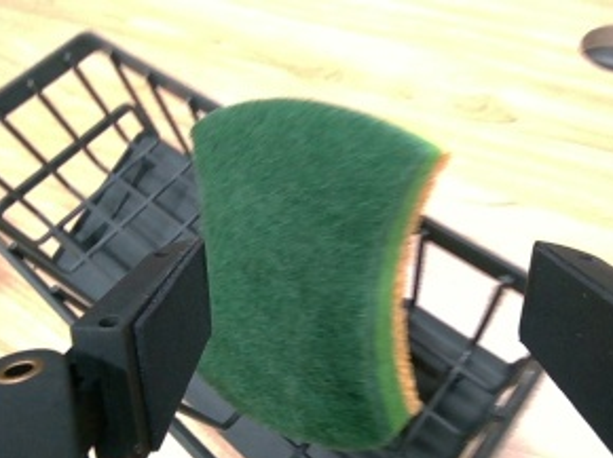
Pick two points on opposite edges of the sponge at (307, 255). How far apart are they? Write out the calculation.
Physical span ≈ 9.7 cm
Opposite edges: (289, 434), (323, 105)
Span in pixels = √((323 − 289)² + (434 − 105)²) = 331 px
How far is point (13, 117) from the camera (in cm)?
34.1
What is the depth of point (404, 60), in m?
0.32
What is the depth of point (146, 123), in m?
0.25
